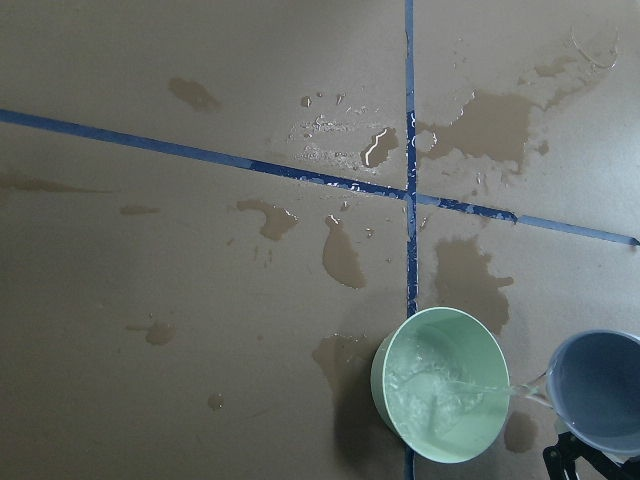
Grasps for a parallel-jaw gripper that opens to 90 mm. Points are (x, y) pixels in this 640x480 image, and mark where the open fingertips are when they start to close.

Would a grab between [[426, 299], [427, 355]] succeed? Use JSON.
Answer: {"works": true}

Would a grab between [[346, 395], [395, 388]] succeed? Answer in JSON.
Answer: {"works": true}

